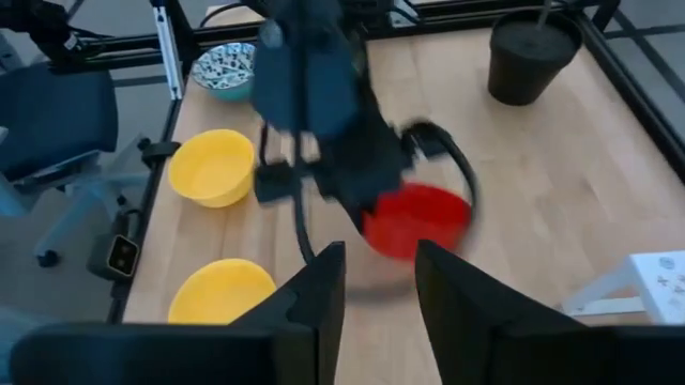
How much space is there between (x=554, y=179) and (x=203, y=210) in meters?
0.49

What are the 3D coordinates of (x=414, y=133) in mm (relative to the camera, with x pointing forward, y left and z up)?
(315, -64, 56)

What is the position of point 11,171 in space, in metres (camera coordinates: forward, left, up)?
(0.908, 0.879, 0.060)

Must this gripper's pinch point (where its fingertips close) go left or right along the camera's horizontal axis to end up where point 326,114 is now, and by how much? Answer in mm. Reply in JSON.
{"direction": "left", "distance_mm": 21}

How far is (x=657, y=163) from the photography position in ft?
1.53

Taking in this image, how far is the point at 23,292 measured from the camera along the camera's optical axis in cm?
128.0

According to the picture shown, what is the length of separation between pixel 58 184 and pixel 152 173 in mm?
752

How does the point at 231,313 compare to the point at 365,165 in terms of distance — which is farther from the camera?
the point at 231,313

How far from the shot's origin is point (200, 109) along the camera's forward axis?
0.60 metres

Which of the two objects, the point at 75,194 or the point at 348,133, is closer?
the point at 348,133

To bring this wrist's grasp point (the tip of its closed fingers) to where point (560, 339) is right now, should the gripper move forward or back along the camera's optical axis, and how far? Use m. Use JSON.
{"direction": "back", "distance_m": 0.065}

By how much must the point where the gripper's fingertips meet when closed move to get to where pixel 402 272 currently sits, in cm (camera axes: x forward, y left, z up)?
(30.7, -6.0, -7.5)

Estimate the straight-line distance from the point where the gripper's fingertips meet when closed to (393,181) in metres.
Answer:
0.15

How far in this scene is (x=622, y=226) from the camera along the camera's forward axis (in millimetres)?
423

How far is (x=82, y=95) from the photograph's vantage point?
1.01 m

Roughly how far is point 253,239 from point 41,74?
113.1 cm

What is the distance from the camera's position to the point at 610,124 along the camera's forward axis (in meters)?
0.51

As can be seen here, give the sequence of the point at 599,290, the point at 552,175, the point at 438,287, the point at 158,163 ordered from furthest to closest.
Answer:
the point at 158,163 > the point at 552,175 > the point at 599,290 > the point at 438,287

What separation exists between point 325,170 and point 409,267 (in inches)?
7.57

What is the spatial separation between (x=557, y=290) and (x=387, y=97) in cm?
36.8

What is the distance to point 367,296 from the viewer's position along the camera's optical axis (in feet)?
1.32

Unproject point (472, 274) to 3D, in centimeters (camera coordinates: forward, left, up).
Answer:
(8.0, -3.0, -1.8)

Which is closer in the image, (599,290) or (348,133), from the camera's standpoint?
(348,133)

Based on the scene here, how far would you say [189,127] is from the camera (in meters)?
0.58

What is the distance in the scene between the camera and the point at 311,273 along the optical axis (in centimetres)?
8.1

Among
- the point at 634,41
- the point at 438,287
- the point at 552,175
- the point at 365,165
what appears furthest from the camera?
the point at 634,41

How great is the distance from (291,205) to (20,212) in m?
0.97
